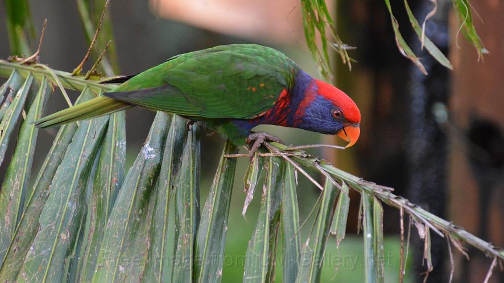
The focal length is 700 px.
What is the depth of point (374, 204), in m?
0.424
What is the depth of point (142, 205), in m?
0.436
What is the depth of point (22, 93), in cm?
49.0
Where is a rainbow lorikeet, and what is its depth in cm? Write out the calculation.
Pixel: (229, 95)
Edge pixels: (41, 119), (355, 105)
Apparent size = √((355 - 41)² + (119 - 105)²) = 314 px
Real size ≈ 25.0 cm
Depth = focal length · real size / apparent size = 700 · 25.0 / 314 = 55.7 cm
